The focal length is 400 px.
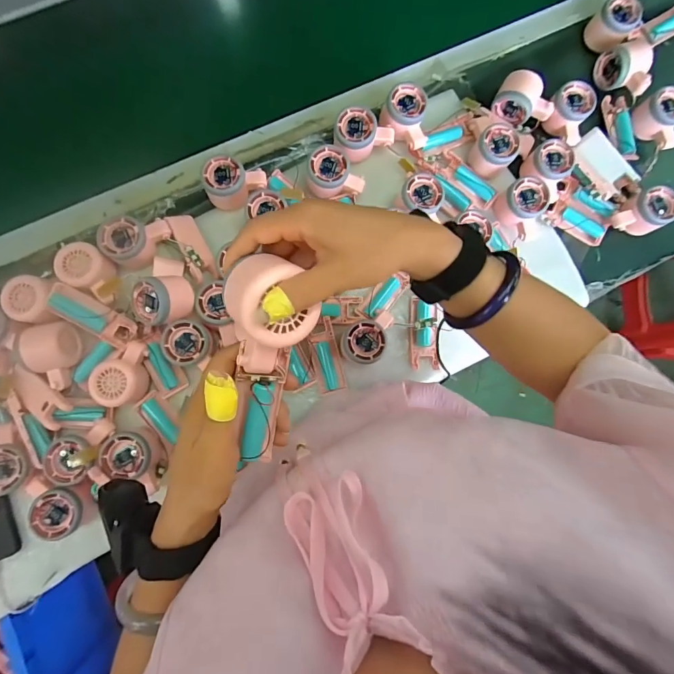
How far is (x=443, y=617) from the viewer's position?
7.51 inches

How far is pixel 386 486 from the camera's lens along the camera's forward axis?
0.247 metres

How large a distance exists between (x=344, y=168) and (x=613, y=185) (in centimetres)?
42.1

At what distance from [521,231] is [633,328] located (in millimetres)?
916

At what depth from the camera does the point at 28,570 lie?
494mm

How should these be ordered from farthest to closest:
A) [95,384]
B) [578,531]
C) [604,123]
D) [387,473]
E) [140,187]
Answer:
1. [604,123]
2. [140,187]
3. [95,384]
4. [387,473]
5. [578,531]

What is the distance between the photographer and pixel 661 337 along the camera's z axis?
1196 mm

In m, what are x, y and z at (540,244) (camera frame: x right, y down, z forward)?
(0.292, -0.135, 0.589)

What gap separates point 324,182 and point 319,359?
0.239 meters

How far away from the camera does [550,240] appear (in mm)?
593

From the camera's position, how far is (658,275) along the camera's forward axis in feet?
4.822

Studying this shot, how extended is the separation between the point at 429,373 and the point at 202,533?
1.224 feet

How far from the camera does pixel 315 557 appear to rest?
0.783ft

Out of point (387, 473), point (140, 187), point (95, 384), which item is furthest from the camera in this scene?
point (140, 187)

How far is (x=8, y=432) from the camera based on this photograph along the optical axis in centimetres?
48.3

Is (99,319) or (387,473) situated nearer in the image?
(387,473)

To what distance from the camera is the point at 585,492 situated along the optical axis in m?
0.223

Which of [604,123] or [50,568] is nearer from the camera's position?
[50,568]

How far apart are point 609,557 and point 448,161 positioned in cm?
54.6

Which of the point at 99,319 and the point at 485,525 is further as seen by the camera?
the point at 99,319

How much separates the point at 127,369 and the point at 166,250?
17.2 cm

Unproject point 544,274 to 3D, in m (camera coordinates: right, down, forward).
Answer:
(0.307, -0.094, 0.607)

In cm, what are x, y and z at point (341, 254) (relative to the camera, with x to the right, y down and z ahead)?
(0.2, -5.4, 26.2)
